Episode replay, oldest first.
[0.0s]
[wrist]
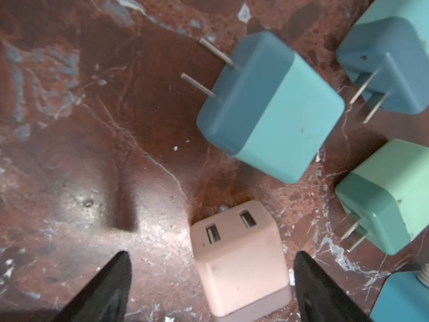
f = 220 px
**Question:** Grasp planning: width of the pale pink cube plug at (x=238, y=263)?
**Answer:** 40 mm

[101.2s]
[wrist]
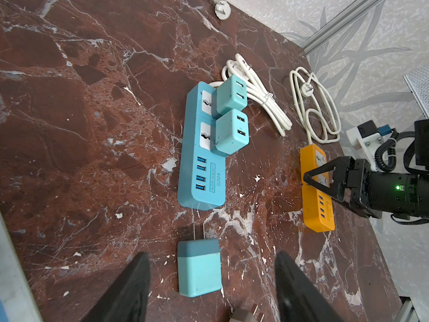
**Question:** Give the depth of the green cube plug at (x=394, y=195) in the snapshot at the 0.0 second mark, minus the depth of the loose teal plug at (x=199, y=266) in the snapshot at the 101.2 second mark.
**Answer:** -112 mm

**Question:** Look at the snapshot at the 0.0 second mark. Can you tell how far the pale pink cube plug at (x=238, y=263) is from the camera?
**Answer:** 96 mm

